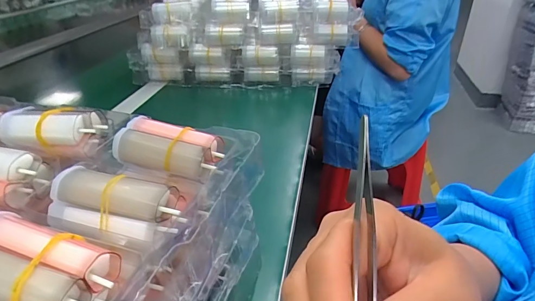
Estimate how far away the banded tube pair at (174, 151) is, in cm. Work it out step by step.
Edges: (115, 134), (221, 159)
Real span ≈ 6.9 cm
Span in the image = sqrt((221 - 115)^2 + (159 - 134)^2) = 109 px
Focal length ≈ 350 px
Distance = focal length * real span / span in the image = 350 * 6.9 / 109 = 22.2 cm
